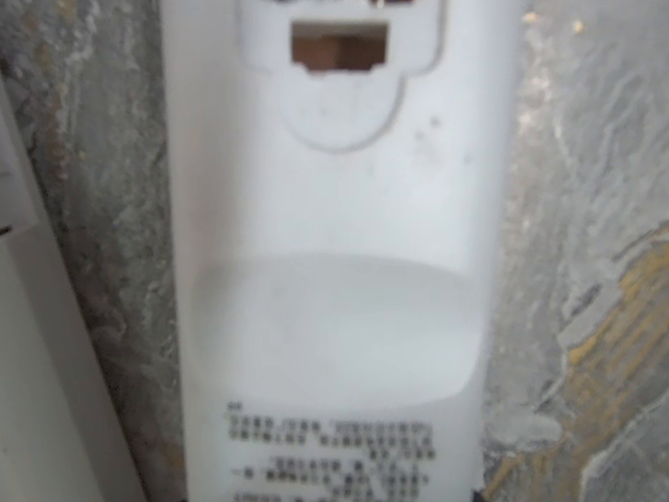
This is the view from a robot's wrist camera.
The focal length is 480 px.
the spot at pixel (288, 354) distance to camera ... 2.8 inches
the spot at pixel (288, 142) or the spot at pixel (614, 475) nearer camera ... The spot at pixel (288, 142)
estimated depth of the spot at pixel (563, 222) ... 3.5 inches
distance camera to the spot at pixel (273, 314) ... 2.7 inches
